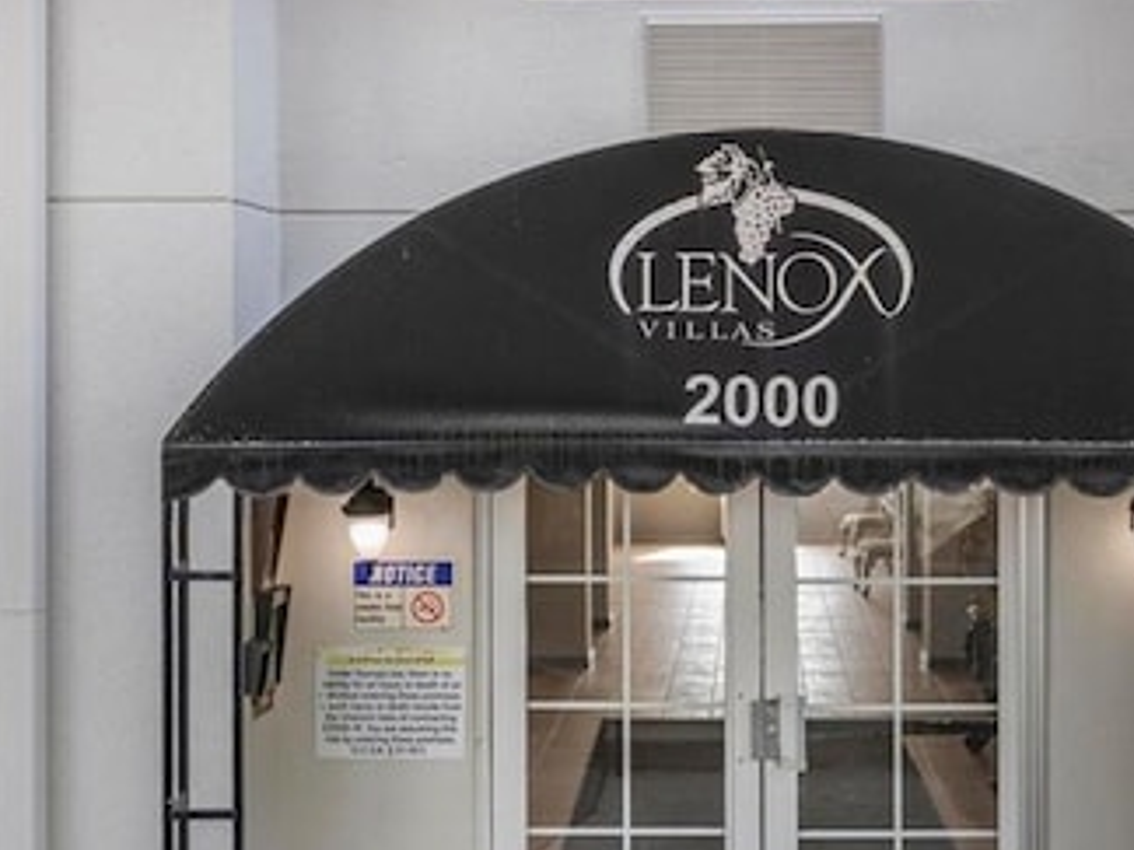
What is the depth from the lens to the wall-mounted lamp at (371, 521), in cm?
752.3
